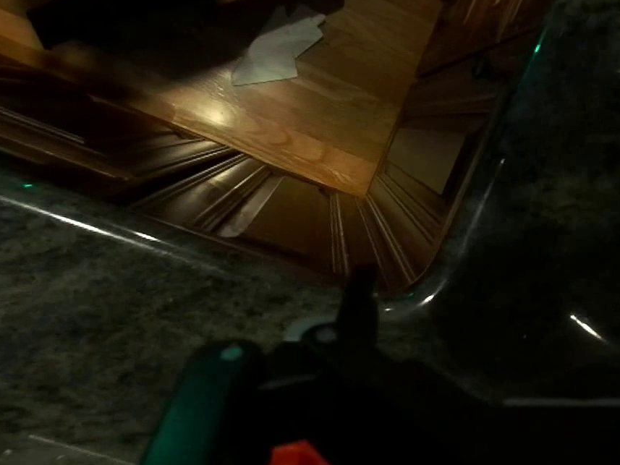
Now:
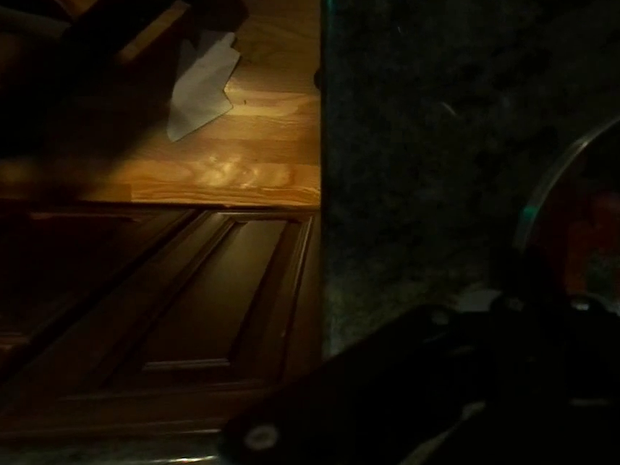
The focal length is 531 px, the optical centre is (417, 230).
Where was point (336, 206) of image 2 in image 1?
[506, 143]
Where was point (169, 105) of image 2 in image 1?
[244, 53]
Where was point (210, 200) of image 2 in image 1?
[241, 148]
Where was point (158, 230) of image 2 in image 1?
[208, 151]
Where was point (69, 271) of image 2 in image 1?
[147, 150]
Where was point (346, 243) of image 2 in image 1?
[501, 172]
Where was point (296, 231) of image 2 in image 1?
[326, 201]
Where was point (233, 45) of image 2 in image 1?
[320, 26]
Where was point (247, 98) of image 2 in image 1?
[312, 74]
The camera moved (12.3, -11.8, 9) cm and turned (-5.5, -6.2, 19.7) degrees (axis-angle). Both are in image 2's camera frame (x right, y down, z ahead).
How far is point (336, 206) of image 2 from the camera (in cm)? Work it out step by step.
Match in image 1: (506, 143)
Lens distortion: small
With the camera's turn undone = (506, 143) rotated by (5.5, 6.2, -19.7) degrees = (523, 52)
Disparity in x = 523 - 336 = 187 px
Pixels from centre = 523 - 417 = 106 px
Depth = (focal length * move right - pixels from centre * move ahead) / disparity = (531 * 12.3 - 106 * 9) / 187 = (6531.3 - 954) / 187 = 5577.3 / 187 = 29.8 cm
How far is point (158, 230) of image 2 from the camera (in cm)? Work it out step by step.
Match in image 1: (208, 151)
Lens distortion: small
With the camera's turn undone = (208, 151) rotated by (5.5, 6.2, -19.7) degrees = (246, 167)
Disparity in x = 246 - 158 = 88 px
Pixels from centre = 246 - 417 = -171 px
Depth = (focal length * move right - pixels from centre * move ahead) / disparity = (531 * 12.3 - (-171) * 9) / 88 = (6531.3 - (-1539)) / 88 = 8070.3 / 88 = 91.7 cm
